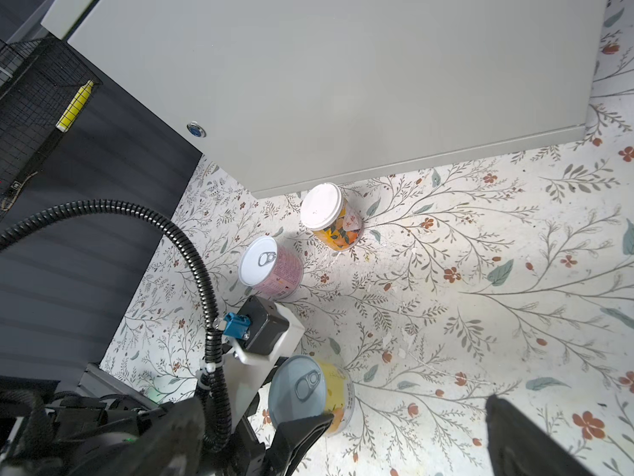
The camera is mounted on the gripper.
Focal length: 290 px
The gripper must shift which way to line up with the small white-lidded can @ (334, 221), left or right?
[1] right
[2] left

[2] left

What's the remaining forward stroke to the pink-labelled can @ (271, 264)?
[1] 544 mm
[2] 292 mm
[3] 1015 mm

[2] 292 mm

Do we move right or left to line up with the pink-labelled can @ (271, 264)?
[1] right
[2] left

[2] left

